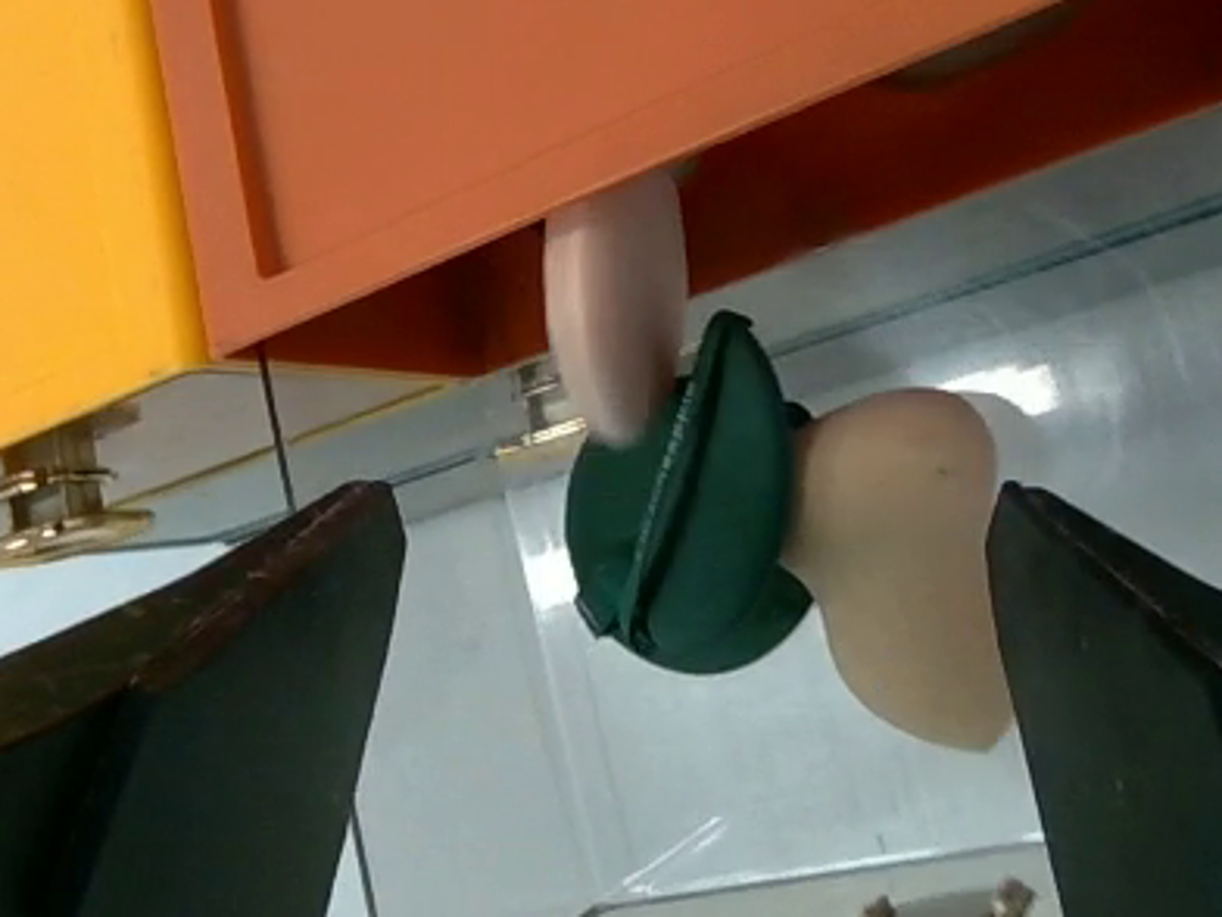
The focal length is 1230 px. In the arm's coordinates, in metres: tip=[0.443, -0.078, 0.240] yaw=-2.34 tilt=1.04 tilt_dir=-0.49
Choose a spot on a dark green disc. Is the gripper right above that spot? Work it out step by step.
Dark green disc: pixel (684, 531)
Where the gripper would land: (802, 506)
Offset right in the image ≈ -0.021 m
Offset up in the image ≈ -0.005 m
Image right, in the arm's axes = (cos(yaw), sin(yaw)) = (cos(-2.34), sin(-2.34)) = (-0.696, -0.718)
Image up, in the arm's axes = (-sin(yaw), cos(yaw)) = (0.718, -0.696)
Move = offset right × image right + offset up × image up = -0.021 × (-0.696, -0.718) + (-0.005) × (0.718, -0.696) = (0.011, 0.019) m
Goal = tip + move = (0.443, -0.078) + (0.011, 0.019) = (0.454, -0.059) m
Distance to move = √(0.011² + 0.019²) = 0.022 m
Lined up (within 0.02 m)? 0.022 ≥ 0.02, so no
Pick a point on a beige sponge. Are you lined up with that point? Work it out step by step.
Beige sponge: pixel (924, 566)
Where the gripper would land: (802, 506)
Offset right in the image ≈ 0.018 m
Offset up in the image ≈ -0.009 m
Image right, in the arm's axes = (cos(yaw), sin(yaw)) = (cos(-2.34), sin(-2.34)) = (-0.696, -0.718)
Image up, in the arm's axes = (-sin(yaw), cos(yaw)) = (0.718, -0.696)
Move = offset right × image right + offset up × image up = 0.018 × (-0.696, -0.718) + (-0.009) × (0.718, -0.696) = (-0.019, -0.007) m
Goal = tip + move = (0.443, -0.078) + (-0.019, -0.007) = (0.424, -0.085) m
Distance to move = √((-0.019)² + (-0.007)²) = 0.02025 m
Lined up (within 0.02 m)? 0.02025 ≥ 0.02, so no
